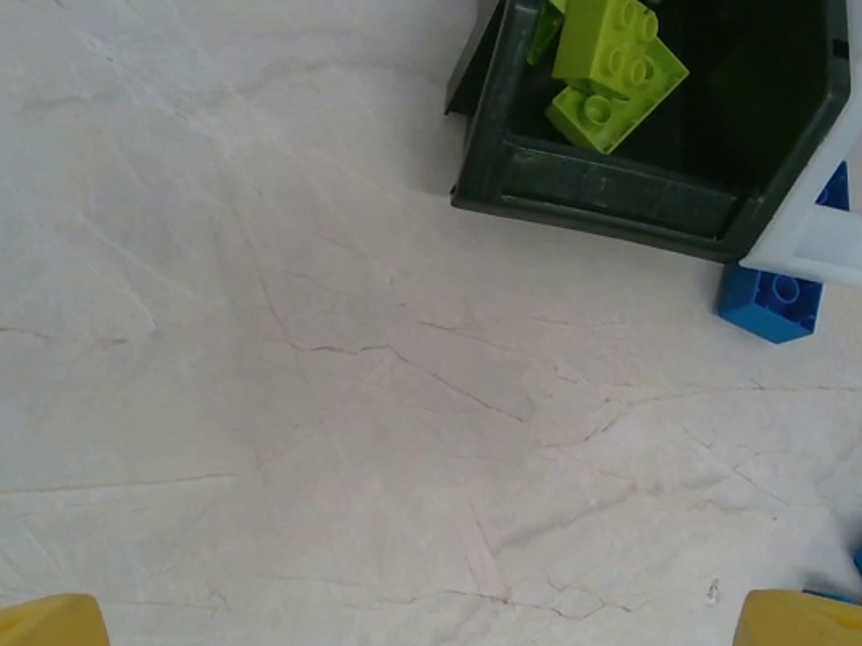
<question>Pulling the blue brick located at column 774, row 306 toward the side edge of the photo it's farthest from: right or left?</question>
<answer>left</answer>
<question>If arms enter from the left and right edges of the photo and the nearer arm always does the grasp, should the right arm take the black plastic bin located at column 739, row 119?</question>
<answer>yes</answer>
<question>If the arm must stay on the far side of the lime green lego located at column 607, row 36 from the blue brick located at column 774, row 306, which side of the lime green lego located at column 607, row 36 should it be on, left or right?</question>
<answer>left</answer>
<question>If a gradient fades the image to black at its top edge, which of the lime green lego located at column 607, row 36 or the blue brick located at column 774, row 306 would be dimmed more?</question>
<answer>the lime green lego</answer>
